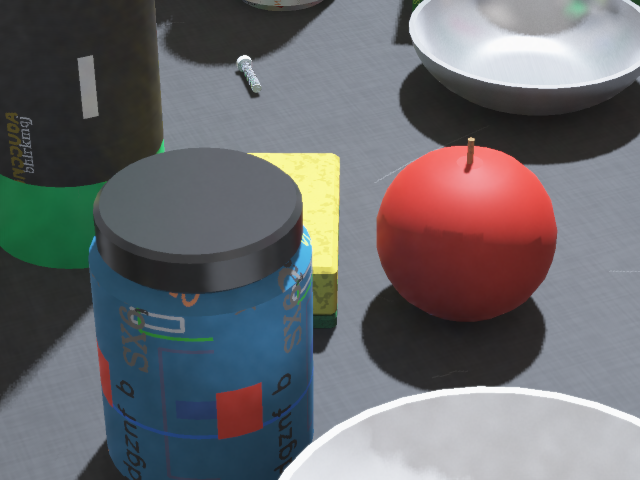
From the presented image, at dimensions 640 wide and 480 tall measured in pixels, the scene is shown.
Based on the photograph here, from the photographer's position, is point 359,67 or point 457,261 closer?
point 457,261

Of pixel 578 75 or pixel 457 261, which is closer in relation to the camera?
pixel 457 261

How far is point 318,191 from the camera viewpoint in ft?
2.195

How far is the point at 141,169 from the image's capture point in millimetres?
539

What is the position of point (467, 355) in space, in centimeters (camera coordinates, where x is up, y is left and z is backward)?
(-4.4, -5.7, -62.6)

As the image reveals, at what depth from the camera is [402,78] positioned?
0.809 m

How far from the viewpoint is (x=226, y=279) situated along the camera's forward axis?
1.650ft

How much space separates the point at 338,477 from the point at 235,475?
0.135 ft

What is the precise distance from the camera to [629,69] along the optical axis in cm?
75.0

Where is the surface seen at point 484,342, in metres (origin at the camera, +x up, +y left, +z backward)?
(-0.040, -0.064, -0.632)

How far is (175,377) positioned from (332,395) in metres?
0.101

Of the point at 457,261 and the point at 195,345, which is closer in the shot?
the point at 195,345

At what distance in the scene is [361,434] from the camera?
52.8 centimetres

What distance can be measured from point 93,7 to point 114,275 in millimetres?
139

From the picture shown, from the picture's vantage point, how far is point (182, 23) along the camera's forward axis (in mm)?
860

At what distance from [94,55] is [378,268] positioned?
0.482ft

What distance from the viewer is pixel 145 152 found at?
66.4cm

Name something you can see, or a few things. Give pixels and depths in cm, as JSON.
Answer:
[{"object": "bolt", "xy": [249, 73], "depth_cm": 80.1}, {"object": "bowl", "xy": [530, 51], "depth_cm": 82.4}]
